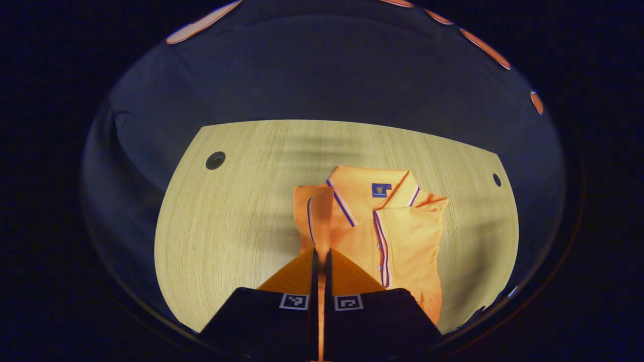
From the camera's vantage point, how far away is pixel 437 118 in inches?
11.31

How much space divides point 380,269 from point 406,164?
0.794ft

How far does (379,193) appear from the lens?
276mm

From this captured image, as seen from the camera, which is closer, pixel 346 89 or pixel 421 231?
pixel 421 231

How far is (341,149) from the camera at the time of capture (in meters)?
0.336

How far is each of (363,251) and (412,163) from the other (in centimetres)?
23.6

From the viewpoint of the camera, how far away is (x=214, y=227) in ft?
0.831

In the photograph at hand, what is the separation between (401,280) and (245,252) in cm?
26.2

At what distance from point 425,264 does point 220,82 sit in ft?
1.961

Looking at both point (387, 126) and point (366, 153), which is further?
point (387, 126)

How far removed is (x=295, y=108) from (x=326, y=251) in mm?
351

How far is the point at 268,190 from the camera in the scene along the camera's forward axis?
0.970 feet

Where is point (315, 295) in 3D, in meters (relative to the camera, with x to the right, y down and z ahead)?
(-0.004, 0.075, 0.074)

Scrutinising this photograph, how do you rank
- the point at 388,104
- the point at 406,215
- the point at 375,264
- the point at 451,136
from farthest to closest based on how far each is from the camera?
the point at 451,136 → the point at 388,104 → the point at 406,215 → the point at 375,264

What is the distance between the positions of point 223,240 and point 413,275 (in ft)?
1.104

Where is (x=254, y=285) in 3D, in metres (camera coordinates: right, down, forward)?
(-0.112, 0.193, 0.202)

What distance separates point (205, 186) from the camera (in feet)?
0.983

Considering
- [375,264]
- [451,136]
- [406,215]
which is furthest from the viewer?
[451,136]

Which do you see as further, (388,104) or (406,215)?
(388,104)

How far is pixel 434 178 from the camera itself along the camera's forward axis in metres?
0.289

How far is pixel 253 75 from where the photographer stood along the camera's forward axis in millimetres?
240

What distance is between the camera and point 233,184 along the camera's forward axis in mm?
302

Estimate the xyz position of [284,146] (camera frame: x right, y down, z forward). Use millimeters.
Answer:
(-85, -98, 350)
